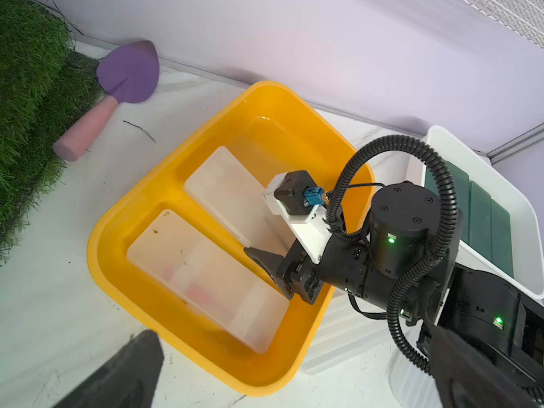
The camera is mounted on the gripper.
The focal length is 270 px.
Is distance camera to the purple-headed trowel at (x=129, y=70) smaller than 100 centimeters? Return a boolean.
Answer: true
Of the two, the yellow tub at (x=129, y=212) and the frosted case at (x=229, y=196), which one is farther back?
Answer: the frosted case
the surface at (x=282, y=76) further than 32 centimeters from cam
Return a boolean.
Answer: true
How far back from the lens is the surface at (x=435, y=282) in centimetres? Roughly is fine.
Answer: 21 centimeters
